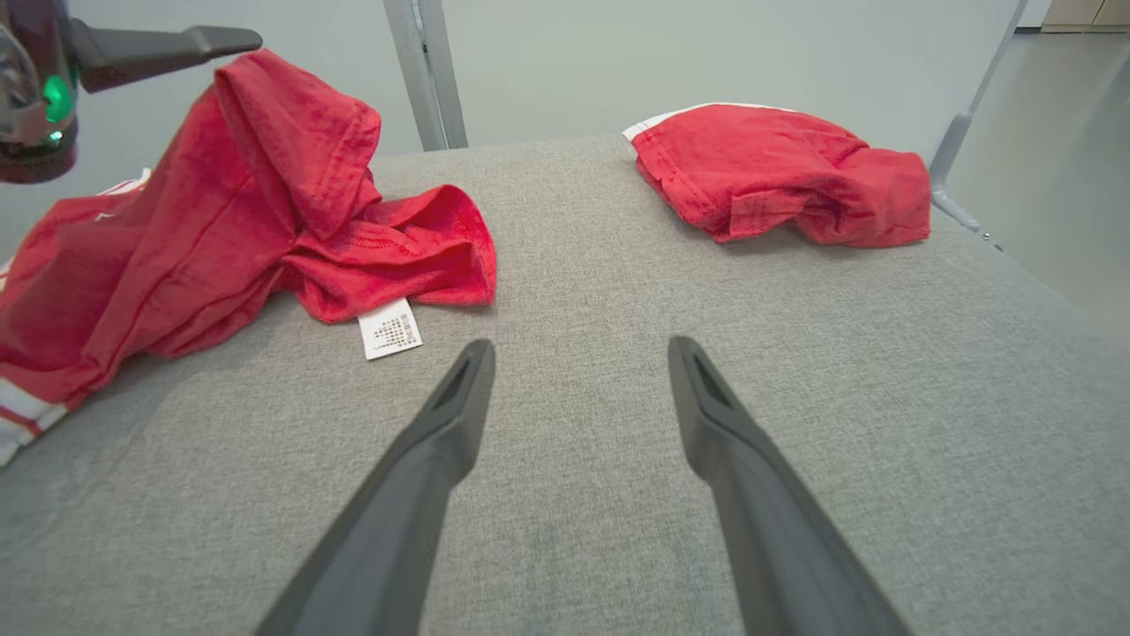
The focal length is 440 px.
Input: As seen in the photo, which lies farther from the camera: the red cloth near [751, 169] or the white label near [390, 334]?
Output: red cloth
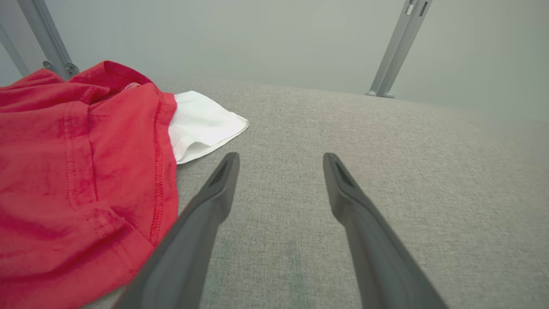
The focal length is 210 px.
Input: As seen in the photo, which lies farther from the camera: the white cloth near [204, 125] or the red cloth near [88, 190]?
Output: white cloth
